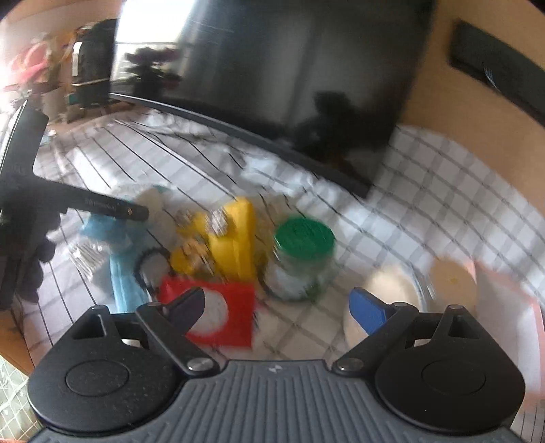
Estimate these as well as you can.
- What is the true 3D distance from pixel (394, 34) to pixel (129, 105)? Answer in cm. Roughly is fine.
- 79 cm
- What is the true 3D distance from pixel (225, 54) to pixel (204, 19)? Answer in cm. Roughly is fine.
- 9 cm
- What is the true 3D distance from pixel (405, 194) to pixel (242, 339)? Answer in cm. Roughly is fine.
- 32 cm
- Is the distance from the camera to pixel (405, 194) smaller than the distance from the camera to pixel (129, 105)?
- yes
